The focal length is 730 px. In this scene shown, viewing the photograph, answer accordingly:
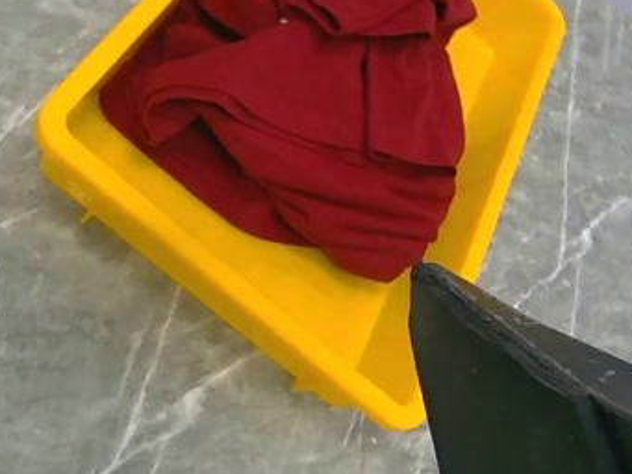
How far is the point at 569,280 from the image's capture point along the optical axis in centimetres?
59.3

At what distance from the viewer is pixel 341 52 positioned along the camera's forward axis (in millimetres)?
418

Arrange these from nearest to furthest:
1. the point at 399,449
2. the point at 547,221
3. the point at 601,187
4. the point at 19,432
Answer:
the point at 19,432, the point at 399,449, the point at 547,221, the point at 601,187

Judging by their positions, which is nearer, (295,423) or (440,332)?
(440,332)

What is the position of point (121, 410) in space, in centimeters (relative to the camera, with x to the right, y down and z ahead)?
(-9.7, 8.6, 35.8)

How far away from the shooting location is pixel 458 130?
47.8 centimetres

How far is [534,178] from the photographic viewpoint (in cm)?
60.3

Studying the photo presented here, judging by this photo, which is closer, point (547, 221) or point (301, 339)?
point (301, 339)

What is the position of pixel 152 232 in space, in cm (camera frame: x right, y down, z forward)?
(-7.5, -0.2, 32.7)

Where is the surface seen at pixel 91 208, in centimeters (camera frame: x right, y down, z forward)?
(-11.1, -1.4, 34.9)

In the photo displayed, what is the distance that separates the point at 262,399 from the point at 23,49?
0.764 feet

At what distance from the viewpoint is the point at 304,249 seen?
1.465ft

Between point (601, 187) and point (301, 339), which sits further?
point (601, 187)

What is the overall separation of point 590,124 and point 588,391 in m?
0.632

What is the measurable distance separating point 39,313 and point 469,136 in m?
0.337

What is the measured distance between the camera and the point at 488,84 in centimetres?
58.2

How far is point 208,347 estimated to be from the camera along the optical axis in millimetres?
395

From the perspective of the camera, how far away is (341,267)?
440 mm

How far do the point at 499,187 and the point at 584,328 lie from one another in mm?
174

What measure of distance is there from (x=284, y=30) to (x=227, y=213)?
108mm

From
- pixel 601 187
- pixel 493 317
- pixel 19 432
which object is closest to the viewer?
pixel 493 317

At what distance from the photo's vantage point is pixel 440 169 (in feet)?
1.430

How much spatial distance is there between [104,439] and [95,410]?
1.5cm
